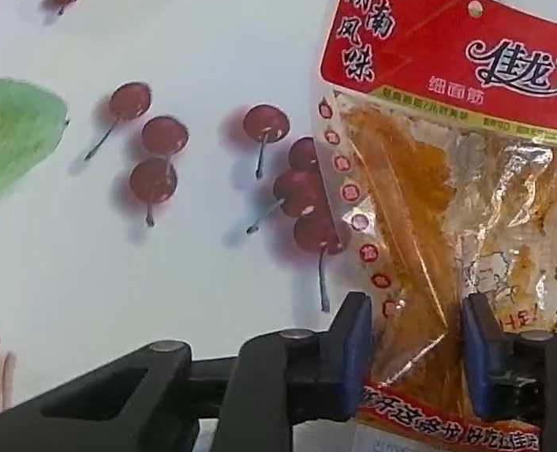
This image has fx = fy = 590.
Prompt: Depth check: is point x=343, y=28 in front of point x=84, y=234 from the camera's point of view?
Response: Yes

Prompt: Camera-to-point x=457, y=233 range? Roughly is fine. Don't use digits.
Response: Sixteen centimetres

Prompt: For this image, determine the depth of point x=531, y=407. Roughly is fine. Don't use digits.
Response: Ten centimetres

Prompt: What's the z-distance of point x=121, y=1 from the camera? Roughly is fine. Don't use digits.
Response: Twenty-seven centimetres

Prompt: Which is more close to camera, point x=130, y=76 or point x=451, y=154?
Response: Point x=451, y=154

